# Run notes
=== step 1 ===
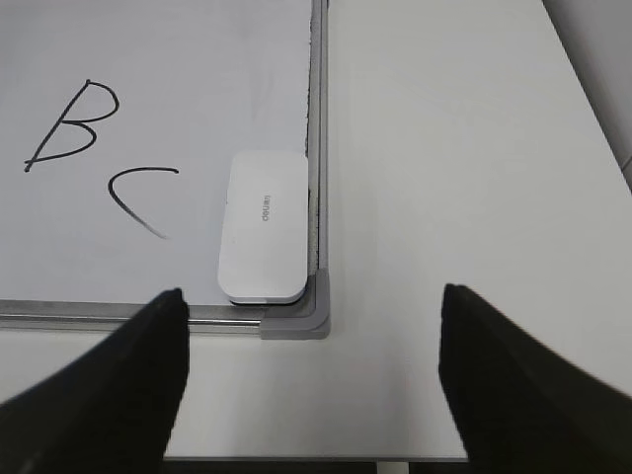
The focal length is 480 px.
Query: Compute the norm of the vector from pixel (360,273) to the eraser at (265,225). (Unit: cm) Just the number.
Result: 8
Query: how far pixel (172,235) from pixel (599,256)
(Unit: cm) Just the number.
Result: 32
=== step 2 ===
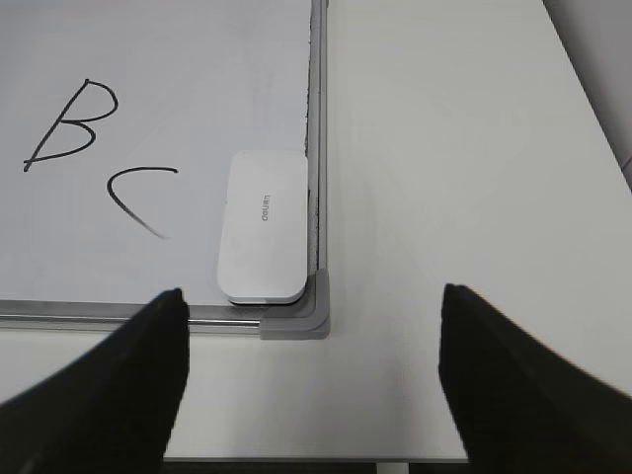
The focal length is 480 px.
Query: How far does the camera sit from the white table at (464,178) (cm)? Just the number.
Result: 41
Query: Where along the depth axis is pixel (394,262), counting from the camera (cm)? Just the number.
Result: 36
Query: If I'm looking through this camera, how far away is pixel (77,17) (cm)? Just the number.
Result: 52
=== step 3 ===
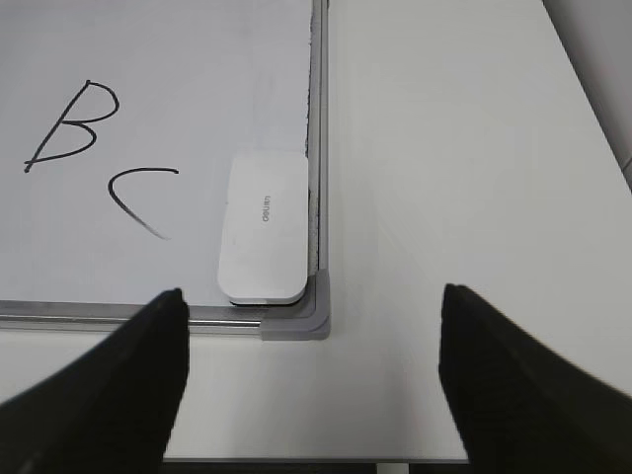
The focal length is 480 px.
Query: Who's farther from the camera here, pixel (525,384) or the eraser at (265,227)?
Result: eraser at (265,227)
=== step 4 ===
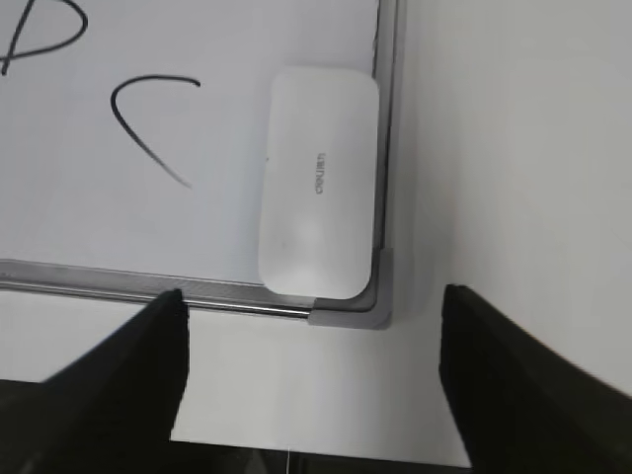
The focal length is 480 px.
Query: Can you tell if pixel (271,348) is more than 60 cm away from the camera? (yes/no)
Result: No
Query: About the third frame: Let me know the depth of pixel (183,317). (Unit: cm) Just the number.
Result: 11
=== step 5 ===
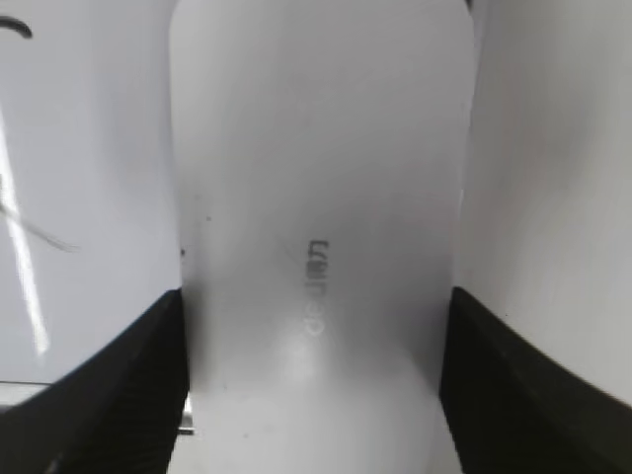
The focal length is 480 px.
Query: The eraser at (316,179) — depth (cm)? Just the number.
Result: 11
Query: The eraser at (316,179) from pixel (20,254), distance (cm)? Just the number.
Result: 13
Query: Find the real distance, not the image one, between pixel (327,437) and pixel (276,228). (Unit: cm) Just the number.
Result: 6
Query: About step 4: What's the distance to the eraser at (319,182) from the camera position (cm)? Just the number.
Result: 28
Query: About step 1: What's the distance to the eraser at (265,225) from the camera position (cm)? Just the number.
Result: 35
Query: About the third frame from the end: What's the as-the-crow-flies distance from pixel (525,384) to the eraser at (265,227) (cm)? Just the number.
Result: 28
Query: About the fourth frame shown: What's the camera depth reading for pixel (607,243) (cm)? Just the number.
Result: 29
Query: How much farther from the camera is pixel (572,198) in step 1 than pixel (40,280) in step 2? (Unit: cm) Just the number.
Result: 6
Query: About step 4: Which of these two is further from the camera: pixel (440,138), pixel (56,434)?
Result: pixel (440,138)
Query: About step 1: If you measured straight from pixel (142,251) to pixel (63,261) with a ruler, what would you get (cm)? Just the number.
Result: 5
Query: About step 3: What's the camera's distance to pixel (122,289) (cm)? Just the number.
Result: 34
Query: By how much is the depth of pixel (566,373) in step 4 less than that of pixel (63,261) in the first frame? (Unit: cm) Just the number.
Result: 27
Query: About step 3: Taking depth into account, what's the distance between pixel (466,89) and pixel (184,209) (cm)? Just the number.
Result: 30
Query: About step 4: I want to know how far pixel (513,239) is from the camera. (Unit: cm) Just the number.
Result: 29
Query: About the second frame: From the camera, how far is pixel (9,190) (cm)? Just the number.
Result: 38
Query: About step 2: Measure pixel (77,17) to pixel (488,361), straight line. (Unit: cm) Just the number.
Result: 57
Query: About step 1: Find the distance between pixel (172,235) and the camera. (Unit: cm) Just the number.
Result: 37
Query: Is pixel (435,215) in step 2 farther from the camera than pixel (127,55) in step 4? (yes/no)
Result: Yes
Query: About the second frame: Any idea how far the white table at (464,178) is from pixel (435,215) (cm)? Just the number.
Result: 5
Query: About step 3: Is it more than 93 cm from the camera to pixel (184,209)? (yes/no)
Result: No
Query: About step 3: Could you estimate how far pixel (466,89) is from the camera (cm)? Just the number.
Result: 48
